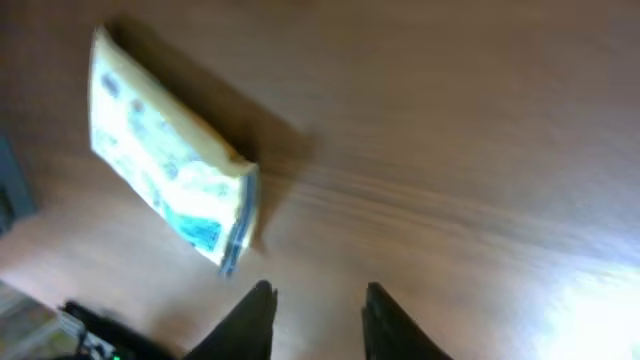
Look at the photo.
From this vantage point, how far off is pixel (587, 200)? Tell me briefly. About 0.182 meters.
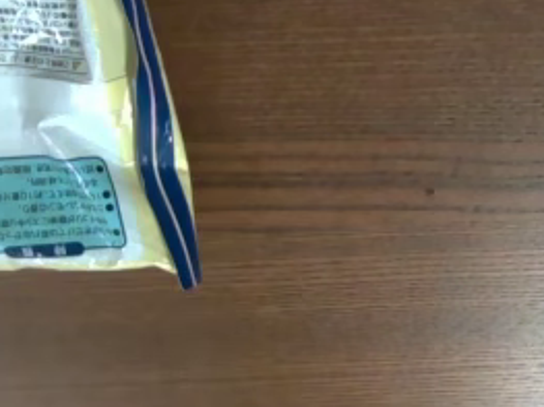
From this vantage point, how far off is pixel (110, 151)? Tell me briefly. About 0.238 meters.
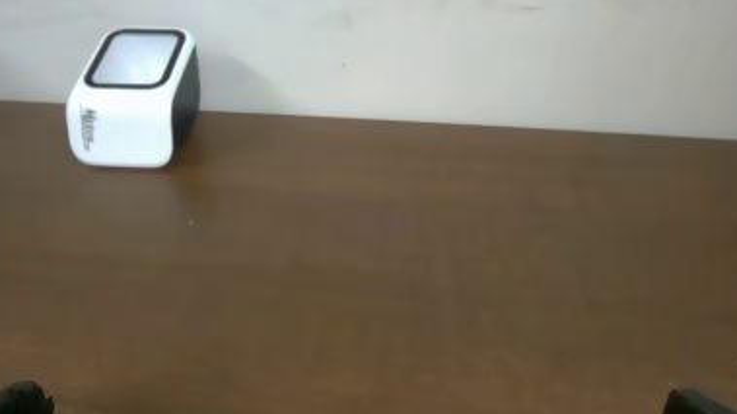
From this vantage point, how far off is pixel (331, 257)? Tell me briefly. About 0.427 meters.
